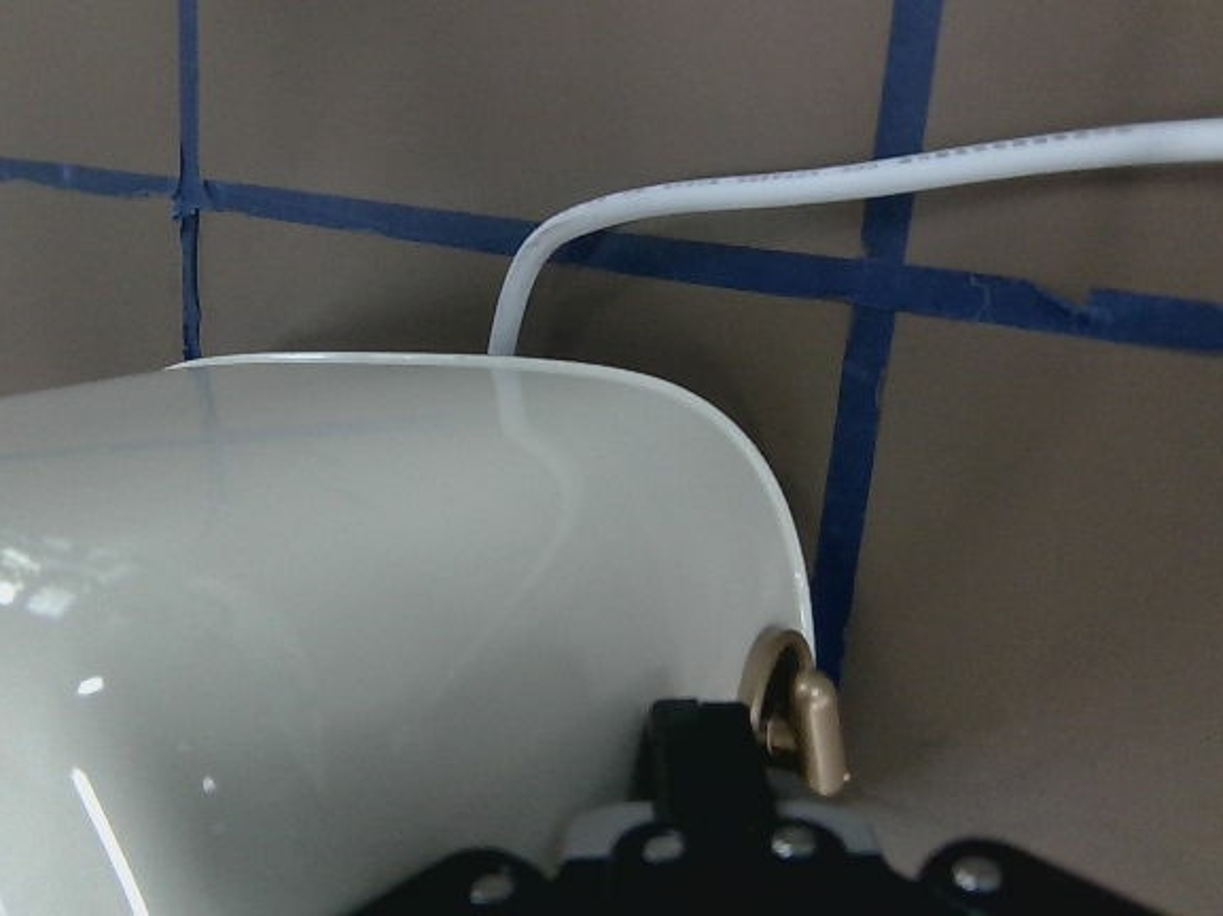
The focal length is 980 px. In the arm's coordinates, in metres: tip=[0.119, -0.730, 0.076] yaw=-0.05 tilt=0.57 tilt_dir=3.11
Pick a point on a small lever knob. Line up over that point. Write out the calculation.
Small lever knob: pixel (802, 717)
Going straight down, the gripper lands at: (803, 678)
Error right in the picture ≈ 0.001 m
Error up in the picture ≈ -0.007 m
Picture right, in the arm's axes = (cos(yaw), sin(yaw)) = (cos(-0.05), sin(-0.05)) = (0.999, -0.050)
Picture up, in the arm's axes = (-sin(yaw), cos(yaw)) = (0.050, 0.999)
Move = error right · picture right + error up · picture up = 0.001 · (0.999, -0.050) + (-0.007) · (0.050, 0.999) = (0.001, -0.007) m
New position = tip + move = (0.119, -0.730) + (0.001, -0.007) = (0.120, -0.737) m
Distance to move = √(0.001² + (-0.007)²) = 0.007 m
Lined up to begin with (within 0.02 m)? 0.007 < 0.02, so yes
